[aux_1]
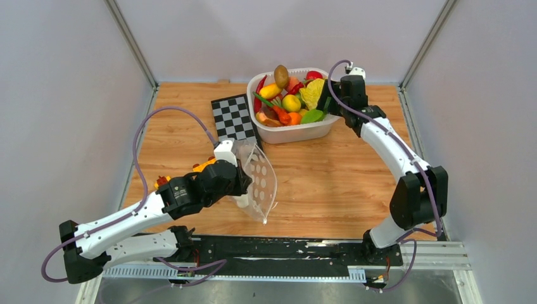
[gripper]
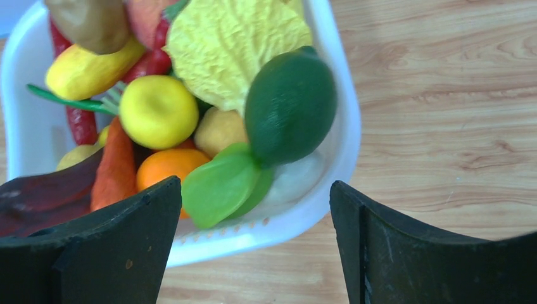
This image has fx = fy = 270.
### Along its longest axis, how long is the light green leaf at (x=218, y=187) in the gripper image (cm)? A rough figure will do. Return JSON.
{"value_cm": 7}

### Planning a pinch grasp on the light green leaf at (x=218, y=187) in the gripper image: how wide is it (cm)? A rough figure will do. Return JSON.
{"value_cm": 4}

